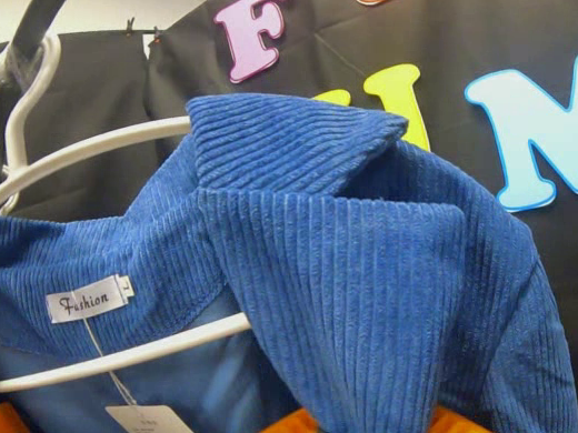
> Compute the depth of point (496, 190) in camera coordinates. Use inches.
I'd say 22.8 inches.
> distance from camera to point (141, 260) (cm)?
About 14.9 centimeters from the camera.
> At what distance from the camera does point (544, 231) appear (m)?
0.509 meters.
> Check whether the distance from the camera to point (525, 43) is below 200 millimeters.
No
